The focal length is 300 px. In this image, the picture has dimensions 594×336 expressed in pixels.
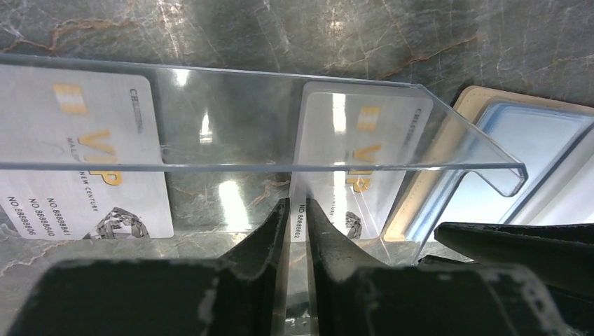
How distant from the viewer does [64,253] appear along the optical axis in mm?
163

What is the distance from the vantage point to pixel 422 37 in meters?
0.122

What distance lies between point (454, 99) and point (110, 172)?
16.0 cm

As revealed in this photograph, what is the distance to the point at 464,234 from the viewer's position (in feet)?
0.440

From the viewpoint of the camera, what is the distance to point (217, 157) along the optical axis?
137 mm

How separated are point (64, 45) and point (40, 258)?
4.87 inches

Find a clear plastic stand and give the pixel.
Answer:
(281, 119)

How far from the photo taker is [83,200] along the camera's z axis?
0.138m

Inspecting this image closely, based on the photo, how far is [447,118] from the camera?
13.7cm

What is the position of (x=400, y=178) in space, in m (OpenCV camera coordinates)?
(0.052, 0.005, 0.161)

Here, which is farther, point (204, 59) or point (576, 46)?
point (576, 46)

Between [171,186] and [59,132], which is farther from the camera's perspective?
[171,186]

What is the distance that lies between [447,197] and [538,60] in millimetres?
79

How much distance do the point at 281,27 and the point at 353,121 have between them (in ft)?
0.160

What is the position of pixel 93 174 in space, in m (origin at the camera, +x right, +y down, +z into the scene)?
(-0.090, 0.002, 0.130)

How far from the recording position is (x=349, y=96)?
0.427 feet

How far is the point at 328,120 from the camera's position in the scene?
0.133 m
